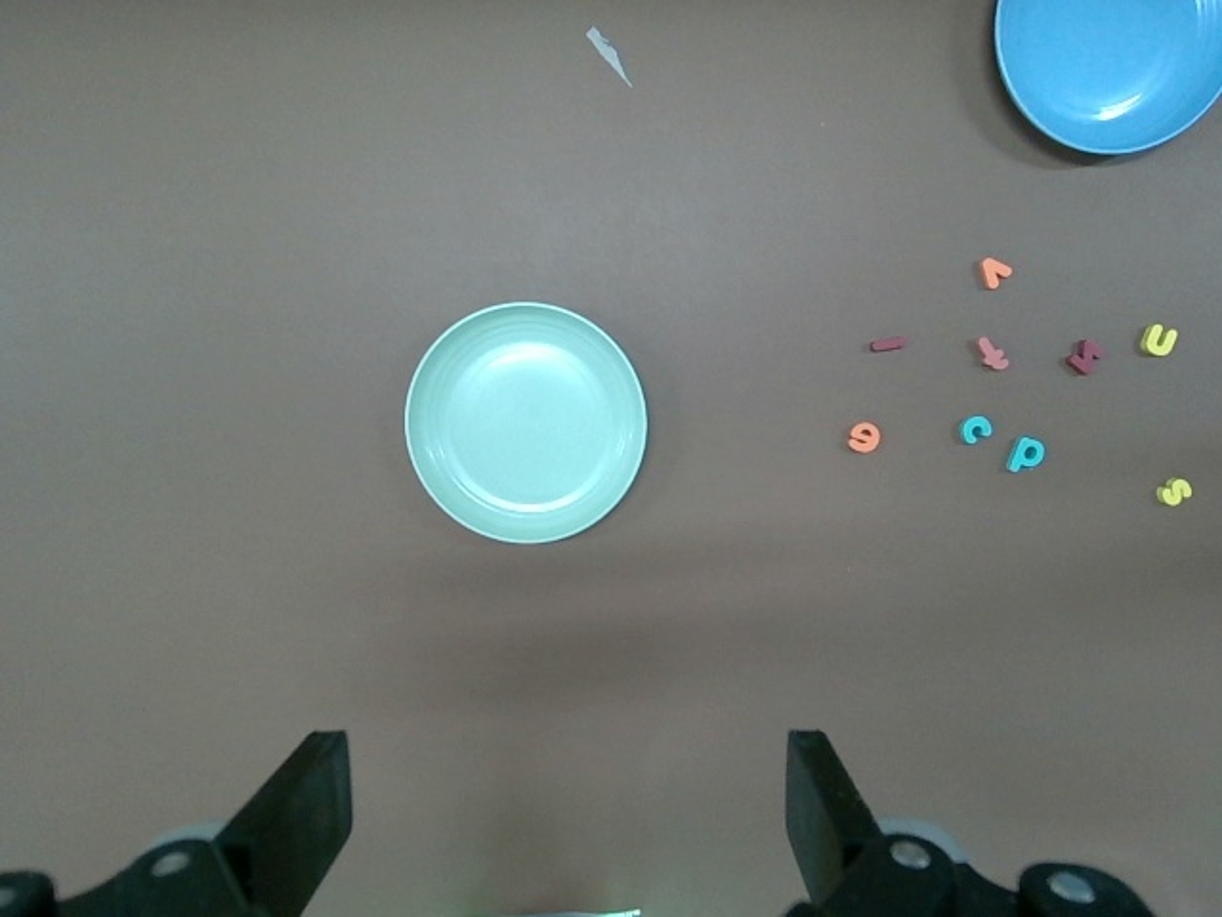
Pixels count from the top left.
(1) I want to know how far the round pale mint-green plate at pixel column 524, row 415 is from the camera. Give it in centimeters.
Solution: 62.2 centimeters
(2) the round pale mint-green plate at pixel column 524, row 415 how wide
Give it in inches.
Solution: 7.7 inches
